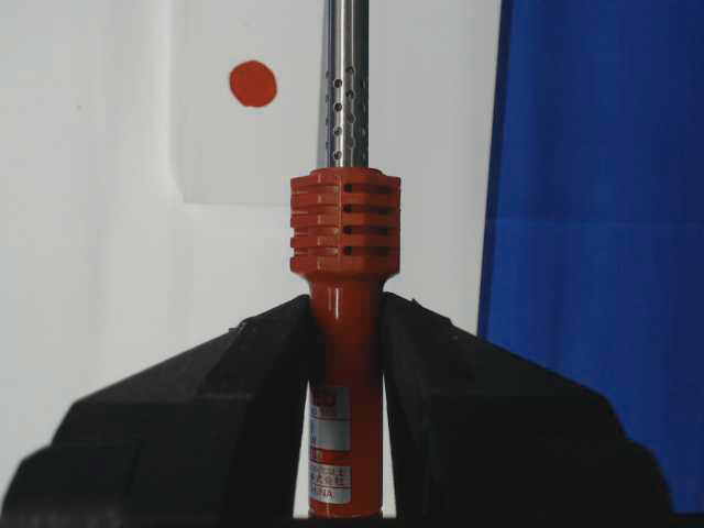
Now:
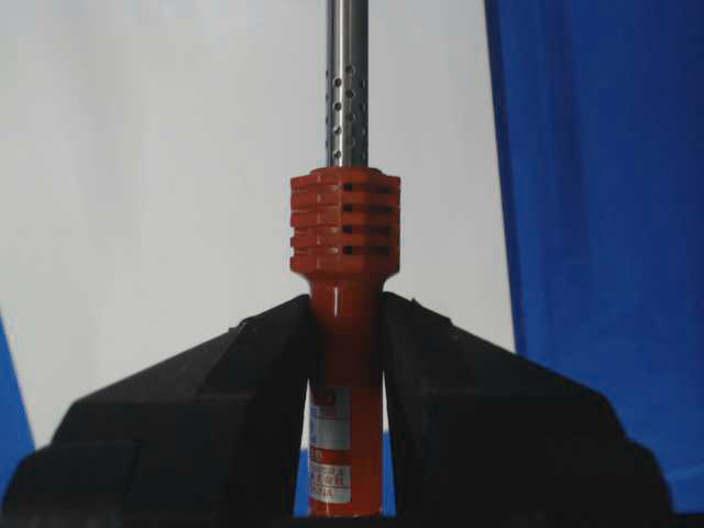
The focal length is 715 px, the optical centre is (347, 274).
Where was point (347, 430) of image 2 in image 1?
moved
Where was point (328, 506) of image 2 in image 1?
moved
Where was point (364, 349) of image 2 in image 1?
moved
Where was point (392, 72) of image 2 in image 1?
[414, 287]
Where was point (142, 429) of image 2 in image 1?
on the gripper
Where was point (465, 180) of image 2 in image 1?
hidden
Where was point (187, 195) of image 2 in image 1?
hidden
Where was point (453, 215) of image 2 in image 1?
hidden
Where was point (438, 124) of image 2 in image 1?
hidden
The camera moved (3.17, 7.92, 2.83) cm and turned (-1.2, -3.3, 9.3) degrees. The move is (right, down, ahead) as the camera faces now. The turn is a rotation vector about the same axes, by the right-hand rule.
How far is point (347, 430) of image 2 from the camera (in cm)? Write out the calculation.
Match in image 1: it moved, so can't triangulate
Estimated depth ≈ 15.1 cm
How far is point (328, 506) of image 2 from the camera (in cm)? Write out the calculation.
Match in image 1: it moved, so can't triangulate
Estimated depth ≈ 15.2 cm
